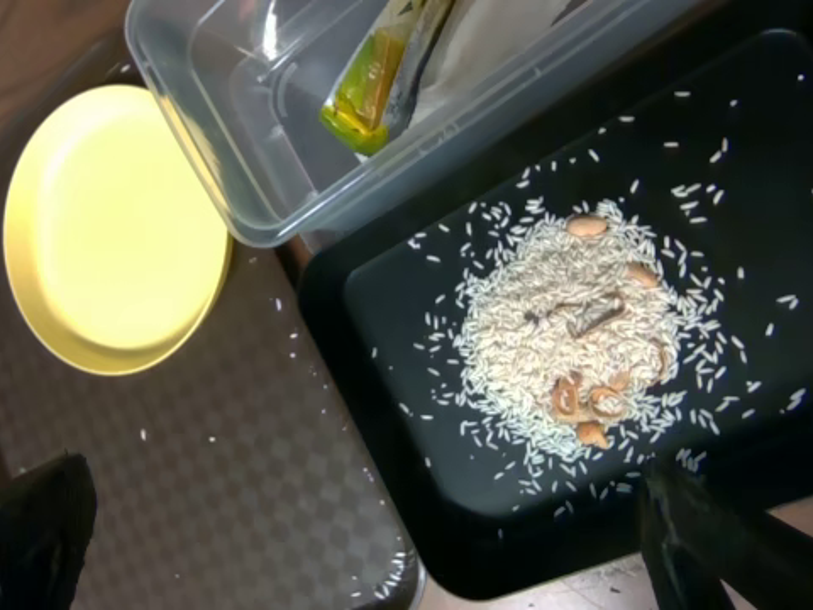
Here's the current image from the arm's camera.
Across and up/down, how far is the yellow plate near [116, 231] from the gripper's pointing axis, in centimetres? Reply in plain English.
The in-plane displacement from the gripper axis to the yellow plate near [116, 231] amounts to 16.6 cm to the left and 3.9 cm down.
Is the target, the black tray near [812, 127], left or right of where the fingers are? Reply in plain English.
The side of the gripper that the black tray near [812, 127] is on is the right.
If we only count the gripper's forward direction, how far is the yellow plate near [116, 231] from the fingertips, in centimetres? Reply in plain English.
For the fingertips to be even with the yellow plate near [116, 231], the arm must advance 28.5 cm.
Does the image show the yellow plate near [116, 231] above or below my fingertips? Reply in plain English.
In the image, the yellow plate near [116, 231] is above the fingertips.
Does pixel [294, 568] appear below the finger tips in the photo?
Yes.
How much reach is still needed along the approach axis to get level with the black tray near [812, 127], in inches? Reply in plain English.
The remaining forward travel before the fingers are even with the black tray near [812, 127] is 6.9 in.
